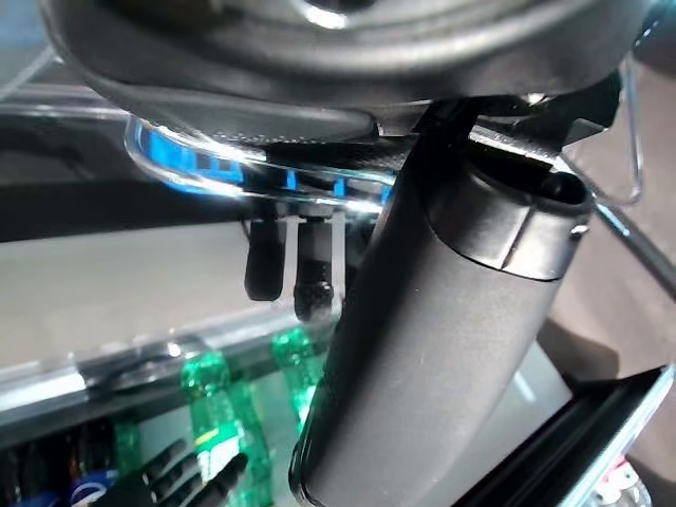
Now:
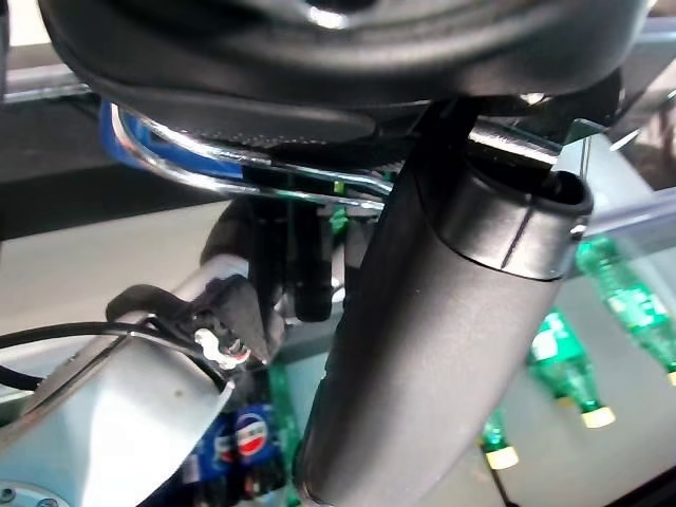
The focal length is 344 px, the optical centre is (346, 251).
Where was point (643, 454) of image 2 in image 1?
[461, 468]
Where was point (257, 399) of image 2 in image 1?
[99, 466]
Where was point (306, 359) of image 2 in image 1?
[163, 415]
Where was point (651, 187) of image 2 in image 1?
hidden
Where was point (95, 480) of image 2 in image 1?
out of view
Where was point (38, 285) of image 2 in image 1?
out of view
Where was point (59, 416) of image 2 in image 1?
out of view
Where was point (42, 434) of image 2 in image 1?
out of view
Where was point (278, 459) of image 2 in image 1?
out of view
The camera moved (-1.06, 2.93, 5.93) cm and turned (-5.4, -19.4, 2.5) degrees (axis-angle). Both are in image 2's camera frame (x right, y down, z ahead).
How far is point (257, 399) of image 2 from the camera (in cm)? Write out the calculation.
In image 1: (99, 466)
Lens distortion: small
With the camera's turn undone = (99, 466) rotated by (5.4, 19.4, -2.5) degrees = (259, 402)
Shift in y = 402 - 399 = 3 px, too small to triangulate
Estimated depth ≈ 48.2 cm
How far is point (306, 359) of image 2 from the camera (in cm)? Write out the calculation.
In image 1: (163, 415)
Lens distortion: small
With the camera's turn undone = (163, 415) rotated by (5.4, 19.4, -2.5) degrees = (303, 367)
Shift in y = 367 - 359 = 8 px, too small to triangulate
Estimated depth ≈ 60.1 cm
